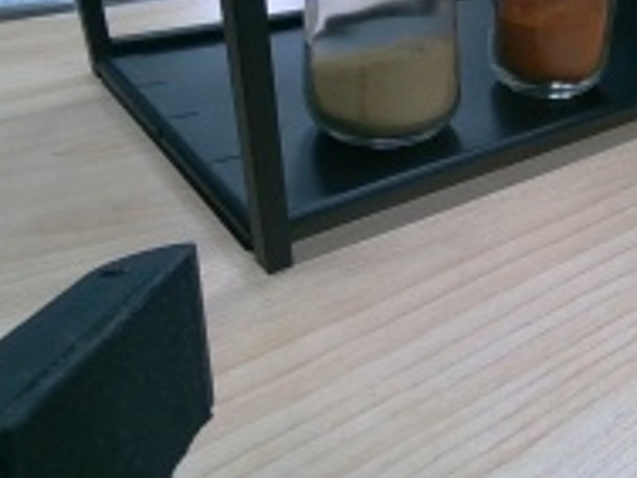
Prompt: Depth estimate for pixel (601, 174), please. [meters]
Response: 0.330 metres

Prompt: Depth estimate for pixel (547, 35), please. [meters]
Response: 0.356 metres

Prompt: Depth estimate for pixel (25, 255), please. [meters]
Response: 0.300 metres

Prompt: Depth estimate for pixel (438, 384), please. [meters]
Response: 0.229 metres

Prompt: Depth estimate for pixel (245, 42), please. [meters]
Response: 0.228 metres

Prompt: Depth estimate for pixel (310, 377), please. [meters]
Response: 0.236 metres

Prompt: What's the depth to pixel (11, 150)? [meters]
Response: 0.371 metres

